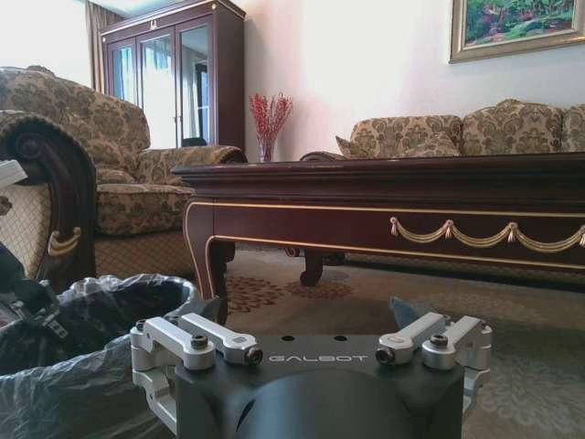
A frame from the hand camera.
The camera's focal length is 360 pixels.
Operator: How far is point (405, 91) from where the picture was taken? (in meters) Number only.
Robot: 2.72
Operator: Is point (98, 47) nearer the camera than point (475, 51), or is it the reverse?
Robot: point (475, 51)
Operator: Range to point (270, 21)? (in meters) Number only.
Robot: 3.23
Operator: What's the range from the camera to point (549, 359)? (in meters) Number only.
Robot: 0.94
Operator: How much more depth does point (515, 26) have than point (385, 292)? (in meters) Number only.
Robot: 0.77
